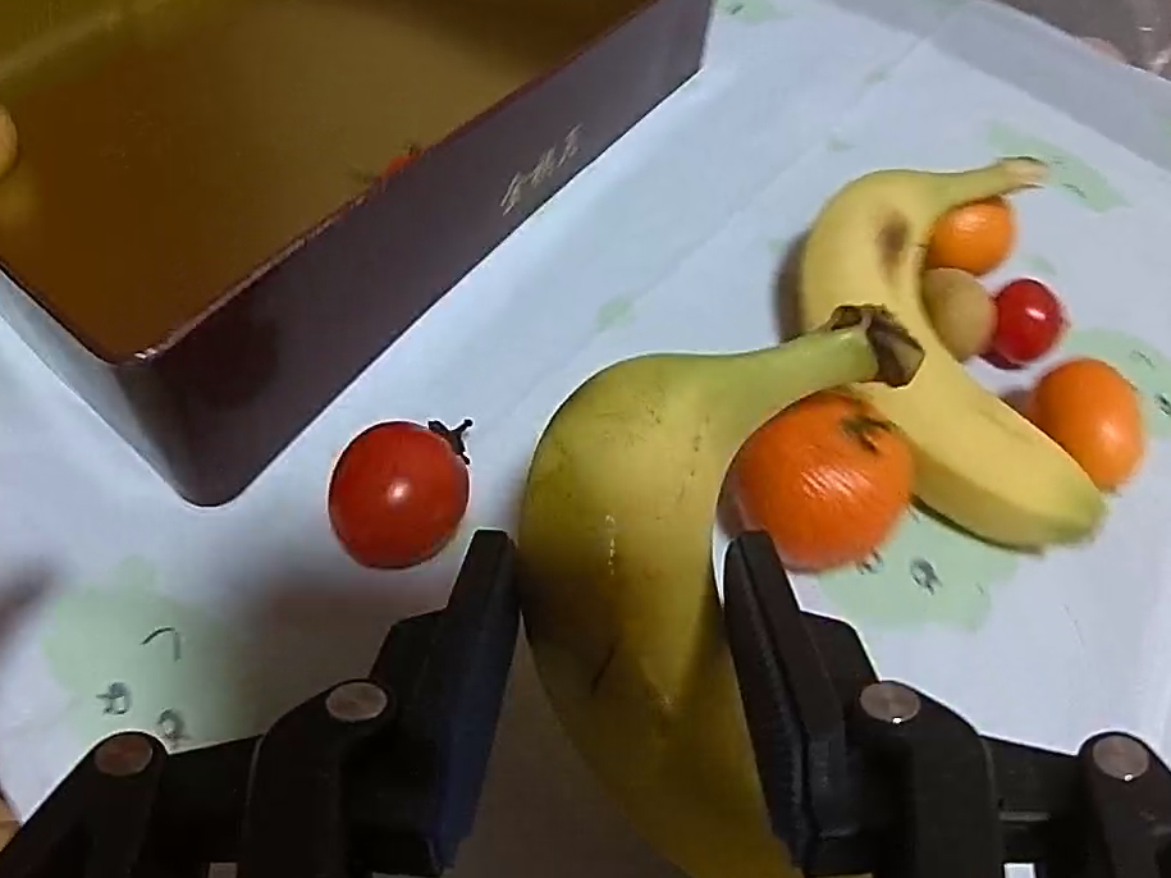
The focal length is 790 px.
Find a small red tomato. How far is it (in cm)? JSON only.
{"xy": [397, 485], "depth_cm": 14.9}
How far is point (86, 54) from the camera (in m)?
0.30
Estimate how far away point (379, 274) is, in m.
0.18
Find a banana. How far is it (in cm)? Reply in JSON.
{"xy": [632, 462], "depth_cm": 11.2}
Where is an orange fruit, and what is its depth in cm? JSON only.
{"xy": [1087, 405], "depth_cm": 17.6}
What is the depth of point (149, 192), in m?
0.23
